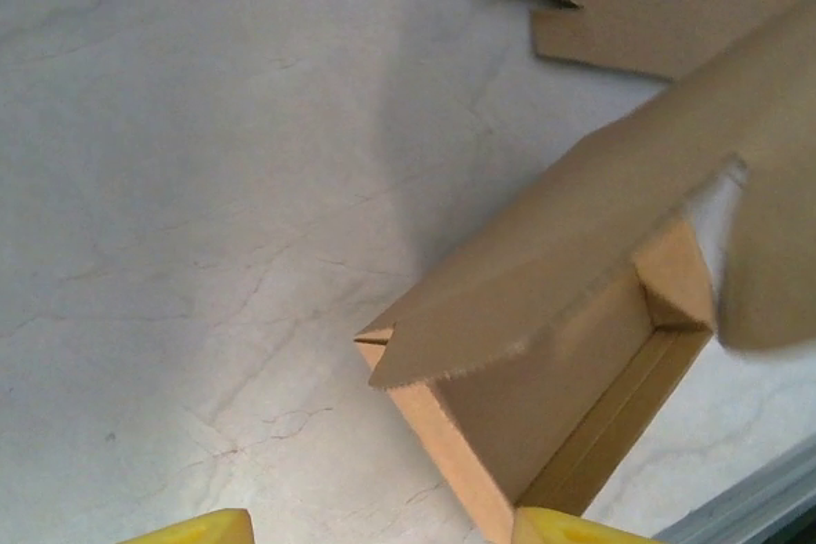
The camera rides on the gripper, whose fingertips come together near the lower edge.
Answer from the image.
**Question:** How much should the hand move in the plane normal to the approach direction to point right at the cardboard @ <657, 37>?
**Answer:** Right 20.1 cm and up 9.4 cm.

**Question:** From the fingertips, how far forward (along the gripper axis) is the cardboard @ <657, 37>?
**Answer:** Around 37.1 cm.

